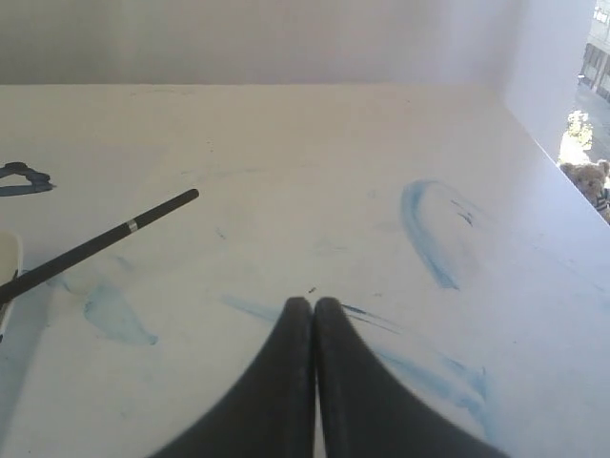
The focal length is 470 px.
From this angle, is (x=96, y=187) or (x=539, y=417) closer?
(x=539, y=417)

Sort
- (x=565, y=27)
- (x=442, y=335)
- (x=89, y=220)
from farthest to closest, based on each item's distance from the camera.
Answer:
(x=565, y=27)
(x=89, y=220)
(x=442, y=335)

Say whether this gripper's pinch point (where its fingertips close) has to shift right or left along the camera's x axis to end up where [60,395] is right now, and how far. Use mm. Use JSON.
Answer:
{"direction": "left", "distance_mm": 148}

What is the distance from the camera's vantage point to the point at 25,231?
42.4 centimetres

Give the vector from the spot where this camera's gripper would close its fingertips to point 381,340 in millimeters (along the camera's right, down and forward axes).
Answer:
(52, 56, 201)

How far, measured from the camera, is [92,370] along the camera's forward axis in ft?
0.987

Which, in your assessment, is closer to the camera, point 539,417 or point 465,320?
point 539,417

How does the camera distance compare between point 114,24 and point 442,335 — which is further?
point 114,24

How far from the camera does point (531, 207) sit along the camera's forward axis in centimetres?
46.0

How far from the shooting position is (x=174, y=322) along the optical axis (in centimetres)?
33.4

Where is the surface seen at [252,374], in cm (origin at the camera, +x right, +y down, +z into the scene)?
(-0.9, 2.9, 8.4)

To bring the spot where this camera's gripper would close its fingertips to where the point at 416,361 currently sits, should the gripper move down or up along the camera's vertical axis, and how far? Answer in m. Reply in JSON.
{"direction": "down", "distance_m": 0.065}

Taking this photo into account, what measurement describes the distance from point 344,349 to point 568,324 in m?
0.309

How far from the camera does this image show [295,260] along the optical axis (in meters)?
0.390

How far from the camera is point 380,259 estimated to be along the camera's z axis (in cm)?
39.2

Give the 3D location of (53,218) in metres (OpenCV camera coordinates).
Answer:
(-0.233, 0.009, 0.441)

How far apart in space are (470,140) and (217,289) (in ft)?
1.243

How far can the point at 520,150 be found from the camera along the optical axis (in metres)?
0.561

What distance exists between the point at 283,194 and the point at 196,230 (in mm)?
99

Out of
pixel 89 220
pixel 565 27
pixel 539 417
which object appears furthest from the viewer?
pixel 565 27

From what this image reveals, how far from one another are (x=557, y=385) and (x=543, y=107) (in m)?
0.666

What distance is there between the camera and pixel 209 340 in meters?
0.320

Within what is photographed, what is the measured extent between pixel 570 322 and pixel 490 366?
0.263 ft

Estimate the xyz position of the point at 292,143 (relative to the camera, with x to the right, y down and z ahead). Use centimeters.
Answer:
(-1.4, -8.1, 57.8)

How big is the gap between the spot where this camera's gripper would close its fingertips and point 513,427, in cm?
21.1

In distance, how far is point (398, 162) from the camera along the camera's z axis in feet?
1.756

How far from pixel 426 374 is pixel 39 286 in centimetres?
29.2
